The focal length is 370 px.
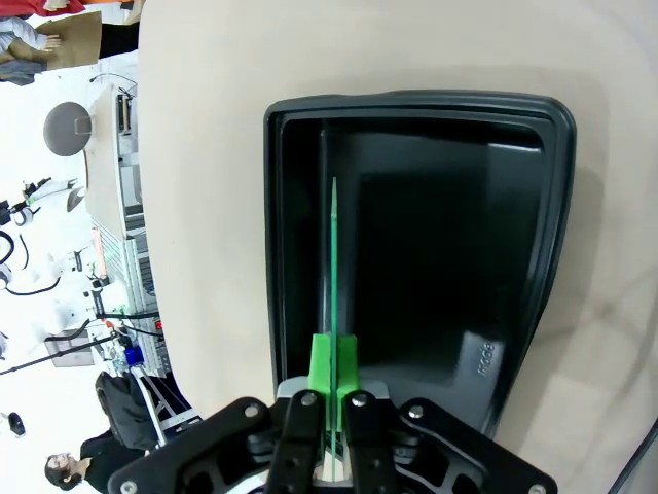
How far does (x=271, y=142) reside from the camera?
0.17 m

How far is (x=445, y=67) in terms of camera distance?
13.2cm

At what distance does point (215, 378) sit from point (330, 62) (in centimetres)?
35.3

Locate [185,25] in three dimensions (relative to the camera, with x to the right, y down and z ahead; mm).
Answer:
(-137, -222, 285)

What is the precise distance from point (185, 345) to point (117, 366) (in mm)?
1335

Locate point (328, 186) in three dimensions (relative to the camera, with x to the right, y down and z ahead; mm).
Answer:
(0, -38, 195)

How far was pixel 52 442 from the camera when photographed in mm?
2033

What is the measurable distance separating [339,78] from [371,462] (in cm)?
17.0

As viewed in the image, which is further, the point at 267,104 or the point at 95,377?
the point at 95,377

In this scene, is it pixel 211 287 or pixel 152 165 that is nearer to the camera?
pixel 211 287

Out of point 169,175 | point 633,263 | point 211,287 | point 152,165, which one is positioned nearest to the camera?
point 633,263

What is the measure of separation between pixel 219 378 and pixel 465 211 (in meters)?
0.34

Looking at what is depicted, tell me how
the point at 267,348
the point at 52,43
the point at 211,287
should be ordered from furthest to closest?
the point at 52,43, the point at 211,287, the point at 267,348

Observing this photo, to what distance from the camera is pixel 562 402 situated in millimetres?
124

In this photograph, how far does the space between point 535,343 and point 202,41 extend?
32.4 centimetres

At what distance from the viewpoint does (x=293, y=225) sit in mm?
193

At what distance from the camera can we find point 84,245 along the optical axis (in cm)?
200.3

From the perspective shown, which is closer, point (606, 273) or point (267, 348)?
point (606, 273)

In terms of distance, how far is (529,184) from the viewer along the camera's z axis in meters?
0.12

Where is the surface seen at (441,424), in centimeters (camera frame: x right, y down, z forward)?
(3.4, 5.0, 9.9)

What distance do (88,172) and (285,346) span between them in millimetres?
1940

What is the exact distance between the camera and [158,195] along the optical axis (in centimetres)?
40.2

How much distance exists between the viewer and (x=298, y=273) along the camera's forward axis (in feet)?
0.67
